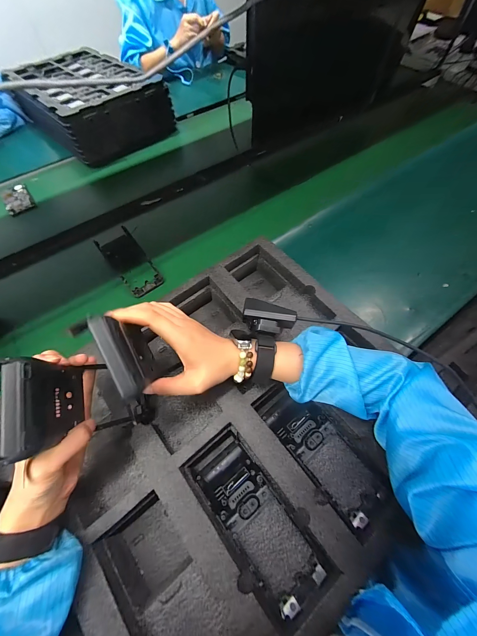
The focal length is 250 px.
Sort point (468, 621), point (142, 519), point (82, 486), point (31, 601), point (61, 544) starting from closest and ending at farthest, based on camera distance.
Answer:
point (468, 621) → point (31, 601) → point (61, 544) → point (82, 486) → point (142, 519)

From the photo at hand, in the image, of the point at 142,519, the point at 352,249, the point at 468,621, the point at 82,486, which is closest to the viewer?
the point at 468,621

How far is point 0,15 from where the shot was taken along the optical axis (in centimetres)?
126.4

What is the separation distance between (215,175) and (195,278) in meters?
0.442

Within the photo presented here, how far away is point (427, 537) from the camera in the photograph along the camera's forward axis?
22.9cm

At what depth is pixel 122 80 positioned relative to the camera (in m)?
0.785

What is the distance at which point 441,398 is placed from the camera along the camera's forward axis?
0.284m

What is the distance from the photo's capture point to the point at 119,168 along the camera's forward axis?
0.796 metres

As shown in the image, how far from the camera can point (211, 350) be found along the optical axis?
0.286 metres

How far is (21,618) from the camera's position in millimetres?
219

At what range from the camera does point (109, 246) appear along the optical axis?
58.7 cm

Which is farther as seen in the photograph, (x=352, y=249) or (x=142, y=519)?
(x=352, y=249)

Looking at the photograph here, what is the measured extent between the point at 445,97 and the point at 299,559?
1539 millimetres

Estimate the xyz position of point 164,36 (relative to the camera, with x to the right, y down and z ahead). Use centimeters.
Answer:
(-28.4, -108.4, 98.0)

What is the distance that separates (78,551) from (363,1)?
5.962ft

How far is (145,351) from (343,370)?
0.232 meters

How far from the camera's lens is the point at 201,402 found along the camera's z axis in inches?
14.51

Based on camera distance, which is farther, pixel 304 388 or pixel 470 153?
pixel 470 153

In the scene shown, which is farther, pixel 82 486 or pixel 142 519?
pixel 142 519

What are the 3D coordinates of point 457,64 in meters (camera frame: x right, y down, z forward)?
(0.917, -1.063, 1.066)

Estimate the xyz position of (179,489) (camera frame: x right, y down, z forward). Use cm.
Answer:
(-7.0, 20.4, 30.2)

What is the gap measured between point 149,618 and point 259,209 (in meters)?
0.742

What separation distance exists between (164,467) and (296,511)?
16.6 cm
